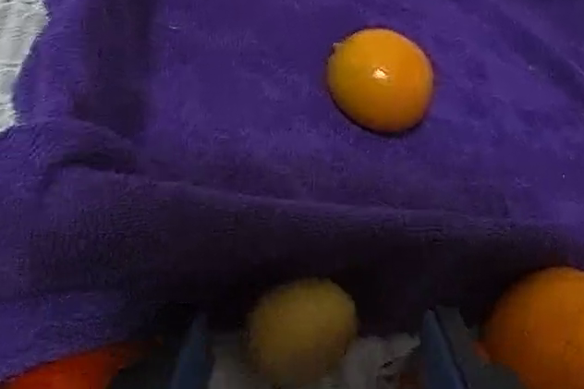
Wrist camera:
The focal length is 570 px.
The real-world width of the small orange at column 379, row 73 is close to 3 cm.
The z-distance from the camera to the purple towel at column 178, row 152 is 15 cm.
